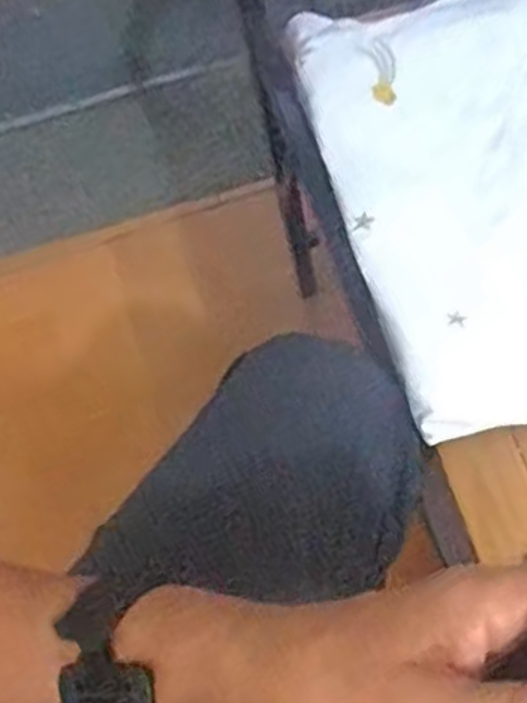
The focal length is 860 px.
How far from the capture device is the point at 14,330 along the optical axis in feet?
3.589

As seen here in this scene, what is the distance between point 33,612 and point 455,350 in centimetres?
31.0

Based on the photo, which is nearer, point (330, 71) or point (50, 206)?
point (330, 71)

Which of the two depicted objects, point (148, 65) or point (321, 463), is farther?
point (148, 65)

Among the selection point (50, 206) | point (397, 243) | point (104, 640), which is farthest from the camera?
point (50, 206)

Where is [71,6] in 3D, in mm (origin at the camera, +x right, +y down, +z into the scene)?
(-236, -423, 1199)

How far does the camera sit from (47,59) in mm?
1237

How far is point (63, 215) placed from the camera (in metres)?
1.212

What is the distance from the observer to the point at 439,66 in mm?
669

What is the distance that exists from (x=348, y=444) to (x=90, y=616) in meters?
0.243

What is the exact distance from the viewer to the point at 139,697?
0.974ft

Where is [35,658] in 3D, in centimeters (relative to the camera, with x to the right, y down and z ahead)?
(-8.2, 11.1, 30.6)

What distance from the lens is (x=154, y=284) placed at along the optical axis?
3.641 feet

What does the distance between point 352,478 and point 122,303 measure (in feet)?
2.142

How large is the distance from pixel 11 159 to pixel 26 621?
103.3 cm

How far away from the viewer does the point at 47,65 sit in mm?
1243

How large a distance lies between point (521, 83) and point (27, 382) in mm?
680

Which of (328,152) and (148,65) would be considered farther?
(148,65)

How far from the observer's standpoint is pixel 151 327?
1.094 metres

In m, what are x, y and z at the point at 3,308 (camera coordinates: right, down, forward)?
(-0.314, -0.046, 1.109)

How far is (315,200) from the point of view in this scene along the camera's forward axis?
3.198ft

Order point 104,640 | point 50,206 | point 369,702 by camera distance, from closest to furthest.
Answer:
point 369,702 → point 104,640 → point 50,206
